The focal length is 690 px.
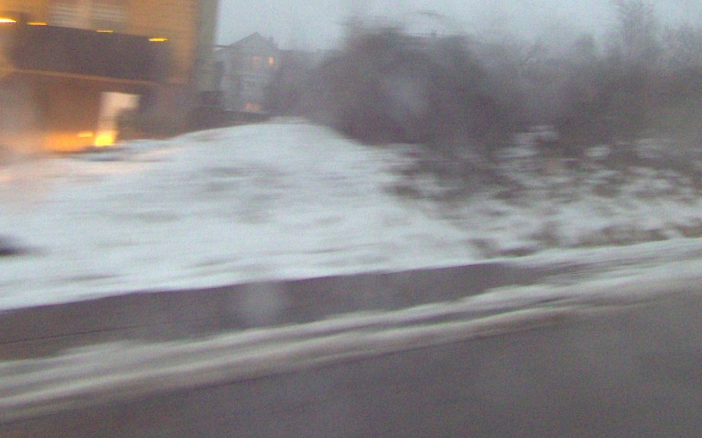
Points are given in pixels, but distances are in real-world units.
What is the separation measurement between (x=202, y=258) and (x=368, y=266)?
1.77m

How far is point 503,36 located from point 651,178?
3.75 m

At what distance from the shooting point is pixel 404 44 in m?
10.3

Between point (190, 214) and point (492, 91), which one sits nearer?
point (190, 214)

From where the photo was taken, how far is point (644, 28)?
535 inches

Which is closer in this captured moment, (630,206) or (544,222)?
(544,222)

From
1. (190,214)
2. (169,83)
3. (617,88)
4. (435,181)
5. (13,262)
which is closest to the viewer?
(13,262)

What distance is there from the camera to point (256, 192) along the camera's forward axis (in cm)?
807

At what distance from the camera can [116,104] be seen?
48.3 ft

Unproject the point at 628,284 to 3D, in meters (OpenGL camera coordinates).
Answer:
(2.87, -0.64, -7.31)

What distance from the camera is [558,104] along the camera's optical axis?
38.7ft

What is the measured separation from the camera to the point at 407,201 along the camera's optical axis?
29.1 ft

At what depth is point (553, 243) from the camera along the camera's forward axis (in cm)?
945

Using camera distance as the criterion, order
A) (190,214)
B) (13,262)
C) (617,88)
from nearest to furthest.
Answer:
(13,262), (190,214), (617,88)

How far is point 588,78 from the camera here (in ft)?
41.4

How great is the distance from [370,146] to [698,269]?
433 cm

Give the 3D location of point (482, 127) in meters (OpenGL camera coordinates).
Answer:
(1.94, 1.30, -10.15)

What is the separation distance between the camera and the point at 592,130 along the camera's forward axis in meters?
12.3

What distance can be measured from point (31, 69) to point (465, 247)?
1466 cm

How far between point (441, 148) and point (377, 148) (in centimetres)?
91

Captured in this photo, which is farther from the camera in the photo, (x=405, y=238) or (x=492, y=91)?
(x=492, y=91)

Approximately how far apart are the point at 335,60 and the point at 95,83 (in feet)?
30.0

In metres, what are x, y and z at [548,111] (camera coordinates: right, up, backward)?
(3.30, 1.74, -11.48)
